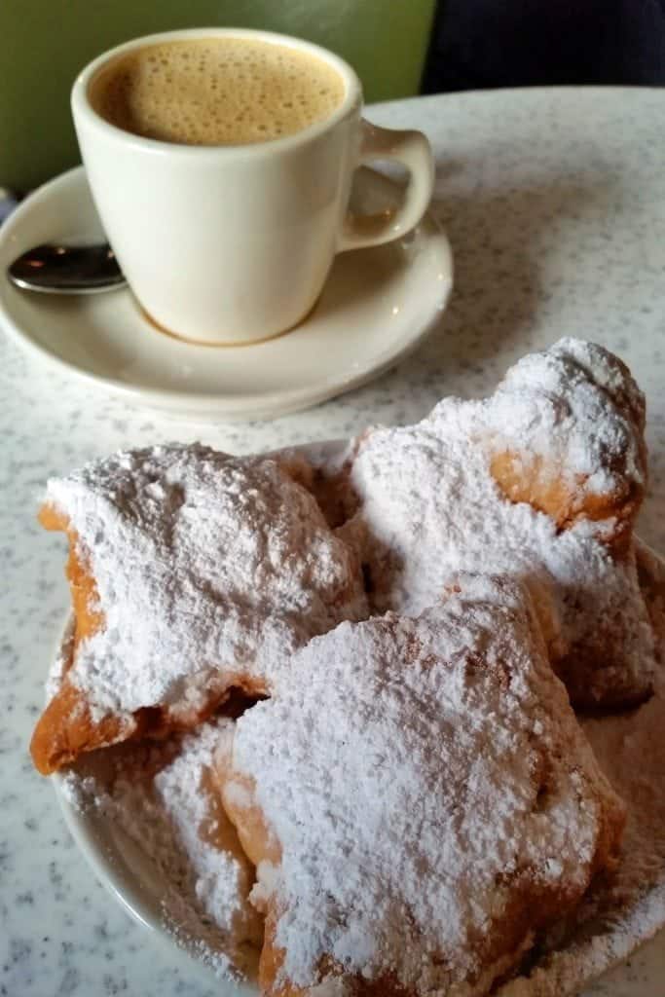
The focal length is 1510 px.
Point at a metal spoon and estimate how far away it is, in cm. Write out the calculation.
Position in the image: (67, 269)
Opposite edges: (7, 269), (120, 269)
Span in the image = 120 - 7 = 113 px
Real span ~ 3.6 cm
Depth = focal length * real span / span in the image = 1510 * 3.6 / 113 = 48.1 cm
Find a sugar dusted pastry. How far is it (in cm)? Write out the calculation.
Position in the image: (522, 509)
Opposite edges: (434, 411), (653, 665)
Span in the image = sqrt((653 - 434)**2 + (665 - 411)**2) = 335 px
Real span ~ 7.8 cm
Depth = focal length * real span / span in the image = 1510 * 7.8 / 335 = 35.2 cm
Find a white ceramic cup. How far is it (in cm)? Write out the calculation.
Position in the image: (240, 207)
Opposite edges: (101, 219), (430, 190)
Span in the image = sqrt((430 - 101)**2 + (219 - 190)**2) = 330 px
Real span ~ 9.6 cm
Depth = focal length * real span / span in the image = 1510 * 9.6 / 330 = 43.9 cm
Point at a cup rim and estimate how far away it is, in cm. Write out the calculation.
Position in the image: (214, 151)
Opposite edges: (71, 98), (362, 92)
Span in the image = sqrt((362 - 71)**2 + (98 - 92)**2) = 291 px
Real span ~ 8.4 cm
Depth = focal length * real span / span in the image = 1510 * 8.4 / 291 = 43.6 cm
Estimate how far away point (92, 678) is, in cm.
32.5
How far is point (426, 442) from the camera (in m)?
0.367
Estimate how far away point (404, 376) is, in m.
0.464
